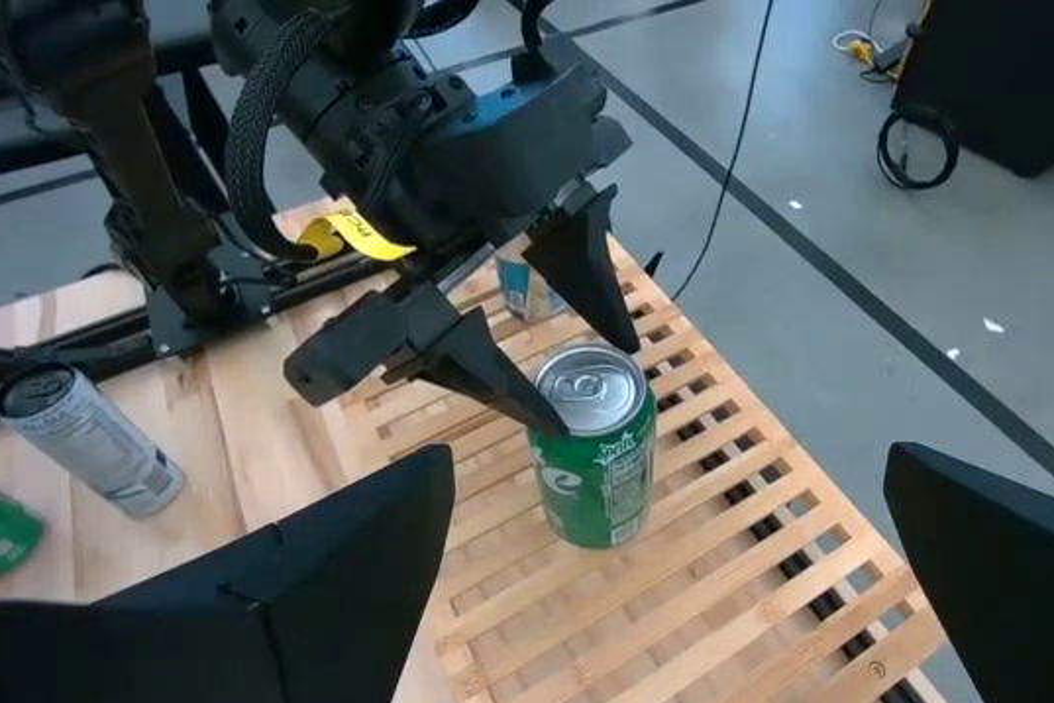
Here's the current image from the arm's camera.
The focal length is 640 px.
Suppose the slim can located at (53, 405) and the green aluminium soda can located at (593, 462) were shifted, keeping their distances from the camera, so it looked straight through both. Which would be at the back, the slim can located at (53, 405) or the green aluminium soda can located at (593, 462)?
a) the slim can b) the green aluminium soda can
a

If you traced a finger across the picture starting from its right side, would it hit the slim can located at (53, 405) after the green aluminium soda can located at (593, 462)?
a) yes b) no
a

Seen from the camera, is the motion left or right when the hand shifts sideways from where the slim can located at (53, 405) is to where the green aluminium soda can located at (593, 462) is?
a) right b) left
a

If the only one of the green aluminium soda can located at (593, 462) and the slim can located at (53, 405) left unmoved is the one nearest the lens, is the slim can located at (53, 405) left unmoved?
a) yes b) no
b

